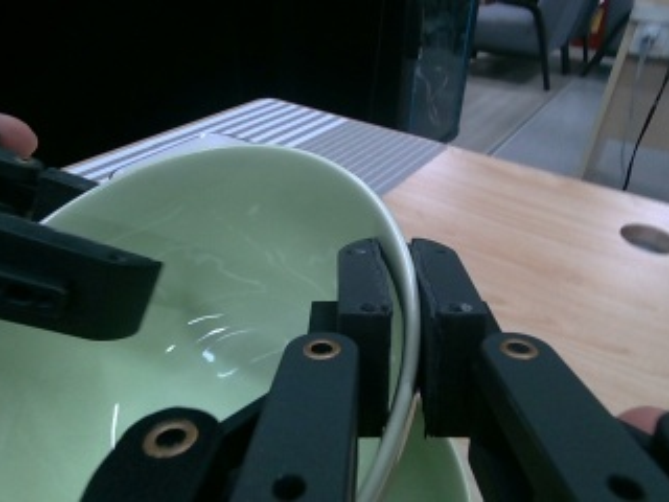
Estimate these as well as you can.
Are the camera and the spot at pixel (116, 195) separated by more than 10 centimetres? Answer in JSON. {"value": true}
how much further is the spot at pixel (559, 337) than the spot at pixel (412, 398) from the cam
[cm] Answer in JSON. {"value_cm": 22.6}
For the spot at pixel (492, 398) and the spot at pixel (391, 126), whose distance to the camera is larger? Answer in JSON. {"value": "spot at pixel (391, 126)"}
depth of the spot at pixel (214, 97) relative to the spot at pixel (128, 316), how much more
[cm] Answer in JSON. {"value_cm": 132.5}
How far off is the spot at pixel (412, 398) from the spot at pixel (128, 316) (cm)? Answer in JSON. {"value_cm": 6.0}
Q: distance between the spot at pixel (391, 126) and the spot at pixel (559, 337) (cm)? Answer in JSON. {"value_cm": 136.4}
